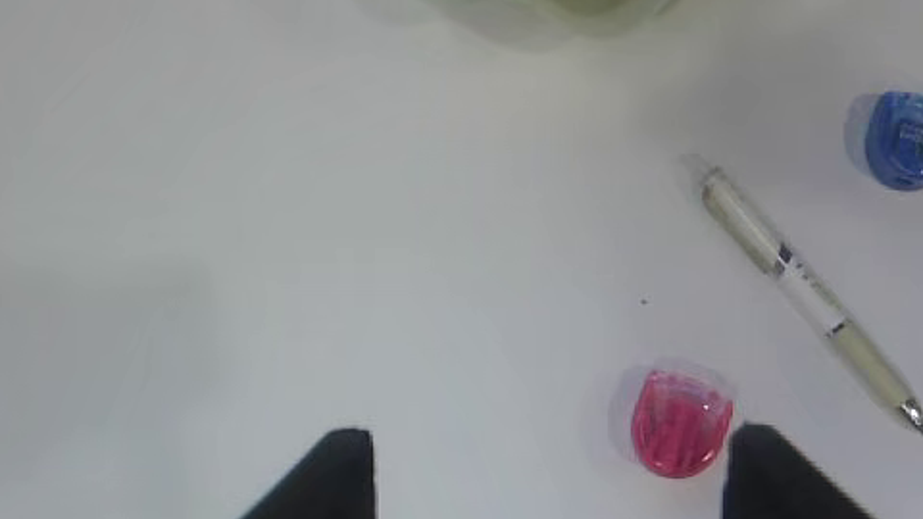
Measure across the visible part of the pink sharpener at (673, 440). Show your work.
Physical size ≈ 4.3 cm
Endpoints: (662, 476), (695, 378)
Size in pixels = √((695 − 662)² + (476 − 378)²) = 103 px
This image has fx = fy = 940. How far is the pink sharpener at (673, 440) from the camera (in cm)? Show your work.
Distance = focal length × physical size / size in pixels = 940 × 4.3 / 103 = 39.2 cm
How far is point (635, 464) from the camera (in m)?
0.391
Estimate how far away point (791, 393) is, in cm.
39.6
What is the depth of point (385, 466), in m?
0.394
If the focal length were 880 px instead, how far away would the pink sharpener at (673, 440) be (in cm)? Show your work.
Distance = focal length × physical size / size in pixels = 880 × 4.3 / 103 = 36.7 cm
